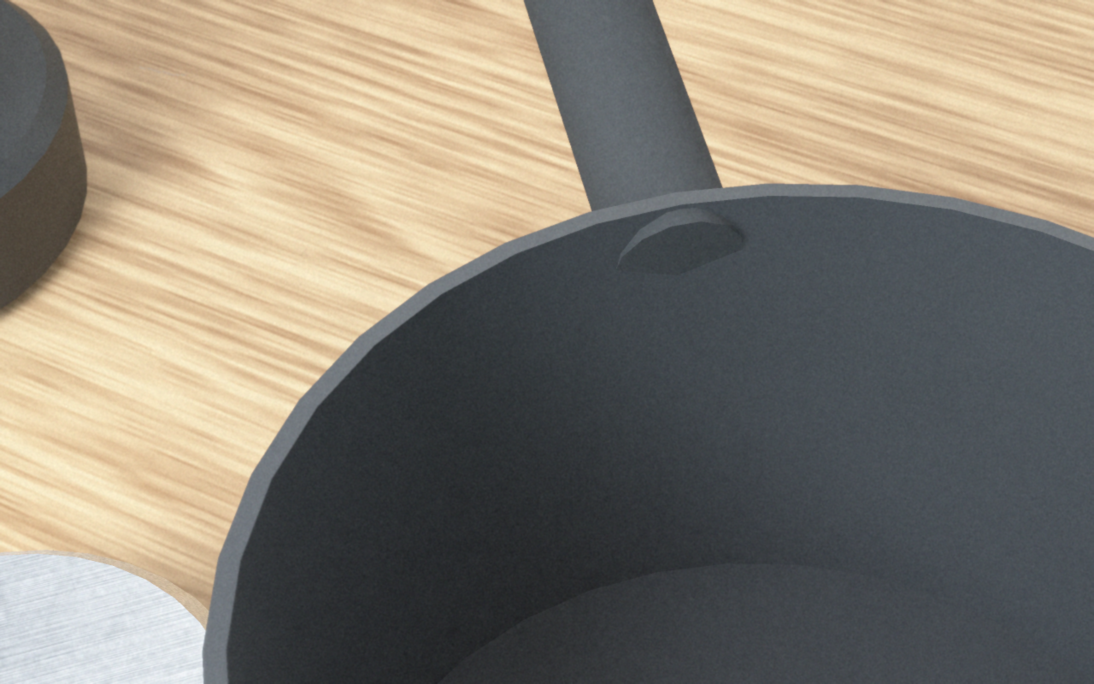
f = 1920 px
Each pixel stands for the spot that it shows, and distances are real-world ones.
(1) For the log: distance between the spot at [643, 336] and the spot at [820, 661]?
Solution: ~7.5 cm
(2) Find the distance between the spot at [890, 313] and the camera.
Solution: ~31.9 cm
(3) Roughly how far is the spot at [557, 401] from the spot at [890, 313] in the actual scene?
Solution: ~5.7 cm
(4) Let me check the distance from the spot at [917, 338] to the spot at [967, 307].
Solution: ~1.1 cm
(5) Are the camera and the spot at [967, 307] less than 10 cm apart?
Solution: nope
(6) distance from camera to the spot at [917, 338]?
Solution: ~32.2 cm
